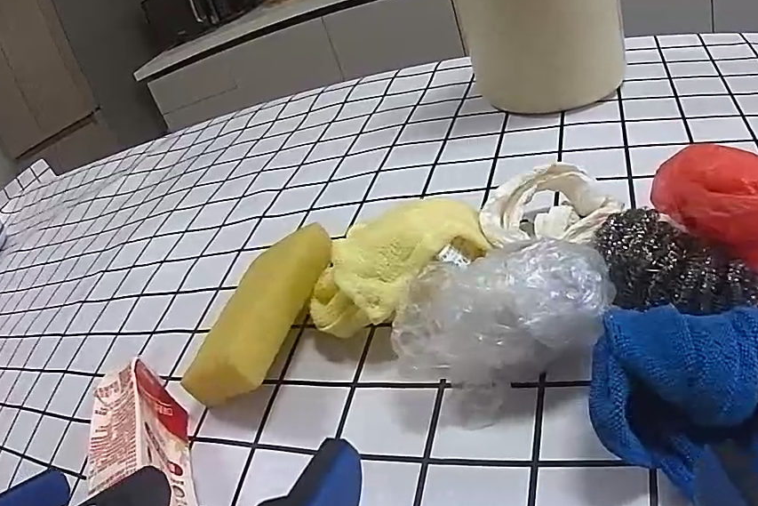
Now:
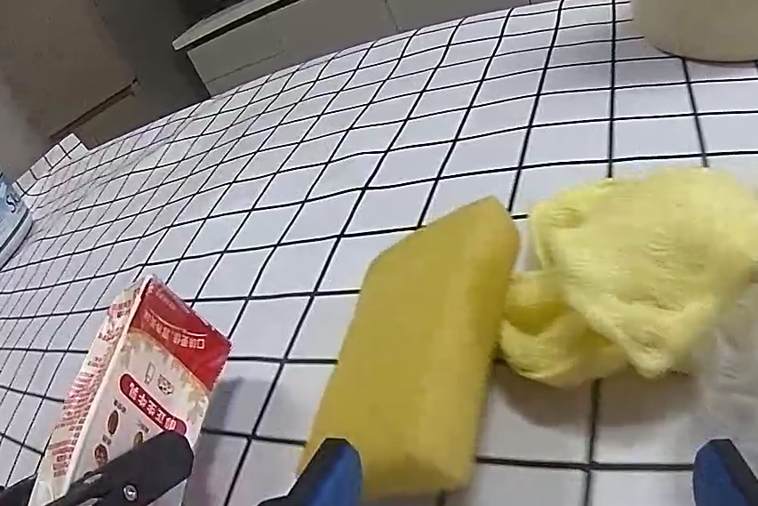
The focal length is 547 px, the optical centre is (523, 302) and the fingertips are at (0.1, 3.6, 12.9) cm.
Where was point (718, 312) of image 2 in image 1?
[411, 282]
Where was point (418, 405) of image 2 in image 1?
[231, 345]
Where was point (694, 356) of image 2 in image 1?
[399, 308]
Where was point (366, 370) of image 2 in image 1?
[219, 332]
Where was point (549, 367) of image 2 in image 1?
[330, 323]
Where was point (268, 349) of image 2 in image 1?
[185, 324]
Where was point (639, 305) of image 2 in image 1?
[370, 280]
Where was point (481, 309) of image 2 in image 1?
[290, 289]
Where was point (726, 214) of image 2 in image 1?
[429, 224]
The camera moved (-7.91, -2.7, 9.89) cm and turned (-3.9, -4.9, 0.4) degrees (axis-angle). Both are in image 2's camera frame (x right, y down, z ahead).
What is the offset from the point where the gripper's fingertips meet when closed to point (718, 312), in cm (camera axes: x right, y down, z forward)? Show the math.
Match in image 1: (411, 282)
Lens distortion: small
Corrected for the turn = (411, 282) rotated by (3.9, 4.9, -0.4) degrees = (458, 246)
Shift in x = 458 - 718 = -260 px
Pixels from centre = 458 - 523 = -65 px
Depth = (focal length · move right - pixels from centre · move ahead) / shift = (547 · (-7.91) - (-65) · 9.89) / (-260) = (-4326.77 - (-642.85)) / (-260) = -3683.92 / (-260) = 14.2 cm
Right of the camera ≈ 5.3 cm
Down from the camera ≈ 0.3 cm
From the fingertips = (right, down, depth) - fingertips = (5.3, 0.3, 14.2) - (0.1, 3.6, 12.9) = (5.2, -3.3, 1.3) cm
Between the fingers? no
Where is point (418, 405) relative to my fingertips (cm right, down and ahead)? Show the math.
Match in image 1: (231, 345)
Lens distortion: too large to triangulate
Depth ≈ 14.0 cm
Right of the camera = (x - centre x) · depth / focal length = (418 - 523) · 14.0 / 547 = -2.7 cm
Down from the camera = (y - centre y) · depth / focal length = (405 - 302) · 14.0 / 547 = 2.6 cm
From the fingertips = (right, down, depth) - fingertips = (-2.7, 2.6, 14.0) - (0.1, 3.6, 12.9) = (-2.8, -1.0, 1.1) cm
Between the fingers? maybe
